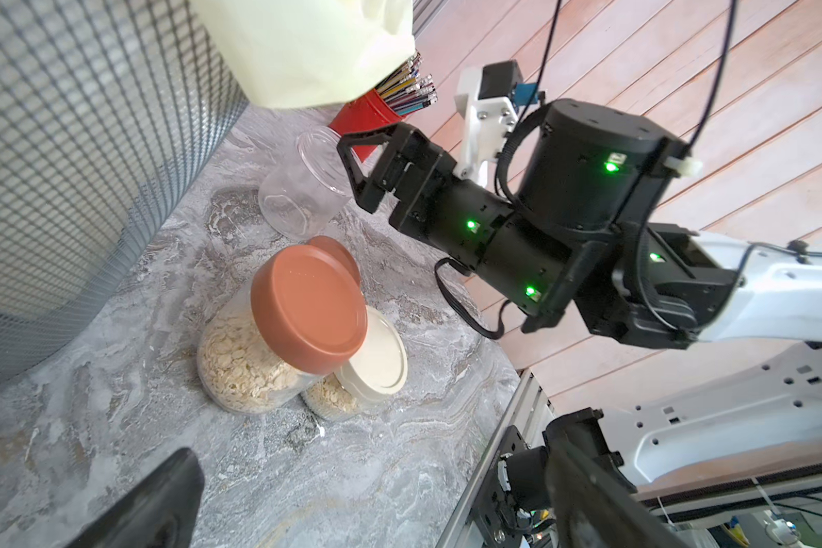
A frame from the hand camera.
<question>What's the lateral misalignment of the jar seen at (290,328) relative to the jaws (m)?</question>
<answer>0.049 left</answer>
<question>Does the end effector have to travel left to line up with the terracotta lid seen at (308,302)? Yes or no?</question>
<answer>yes</answer>
<question>What is the depth value of the terracotta lid seen at (308,302) (m)?</question>
<answer>0.218</answer>
<question>What's the distance from my viewpoint to the jar seen at (290,328) (m)?</question>
<answer>0.199</answer>
